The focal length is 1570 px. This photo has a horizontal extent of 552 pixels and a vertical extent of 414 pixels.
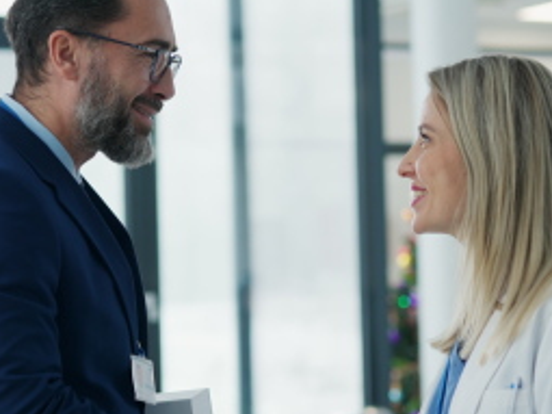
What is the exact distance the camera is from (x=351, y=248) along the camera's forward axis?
750 cm

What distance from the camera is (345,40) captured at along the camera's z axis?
7.50 m

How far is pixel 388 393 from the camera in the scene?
7578 millimetres

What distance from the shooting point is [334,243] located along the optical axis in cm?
748

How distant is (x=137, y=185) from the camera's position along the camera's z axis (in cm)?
702

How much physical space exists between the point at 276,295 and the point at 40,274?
5346 millimetres

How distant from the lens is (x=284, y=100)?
7398 mm

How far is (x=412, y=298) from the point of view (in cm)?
844

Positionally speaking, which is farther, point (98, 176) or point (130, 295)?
point (98, 176)

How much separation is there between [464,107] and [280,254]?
514 centimetres

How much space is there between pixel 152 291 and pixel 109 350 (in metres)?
4.87

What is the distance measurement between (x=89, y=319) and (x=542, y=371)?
0.62m

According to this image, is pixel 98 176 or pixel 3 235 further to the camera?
pixel 98 176

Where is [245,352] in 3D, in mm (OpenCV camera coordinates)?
(-141, 675, 7302)

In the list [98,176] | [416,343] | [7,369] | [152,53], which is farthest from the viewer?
[416,343]

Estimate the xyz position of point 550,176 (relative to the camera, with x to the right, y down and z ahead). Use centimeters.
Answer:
(38, -4, 220)

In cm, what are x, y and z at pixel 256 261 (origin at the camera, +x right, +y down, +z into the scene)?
(-9, 25, 734)

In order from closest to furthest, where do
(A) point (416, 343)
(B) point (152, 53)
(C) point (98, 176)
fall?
1. (B) point (152, 53)
2. (C) point (98, 176)
3. (A) point (416, 343)

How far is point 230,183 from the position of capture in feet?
23.9

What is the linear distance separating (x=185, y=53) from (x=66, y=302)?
16.6 feet

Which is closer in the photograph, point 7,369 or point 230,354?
point 7,369

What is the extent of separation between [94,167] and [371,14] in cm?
157

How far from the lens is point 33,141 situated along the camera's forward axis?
88.7 inches
